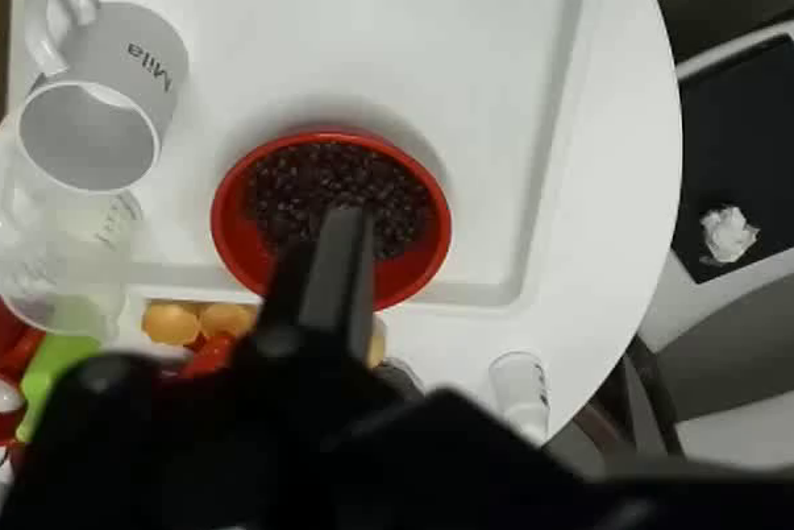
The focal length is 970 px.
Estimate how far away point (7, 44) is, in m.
0.62
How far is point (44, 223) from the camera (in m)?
0.61
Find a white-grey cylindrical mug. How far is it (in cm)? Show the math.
Position in the image: (74, 100)
Opposite edges: (55, 180), (117, 3)
Size in the image = √((117 - 55)² + (180 - 3)²) = 188 px
True size ≈ 11.7 cm
Distance = focal length · true size / size in the image = 970 · 11.7 / 188 = 60.4 cm
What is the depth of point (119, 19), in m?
0.60
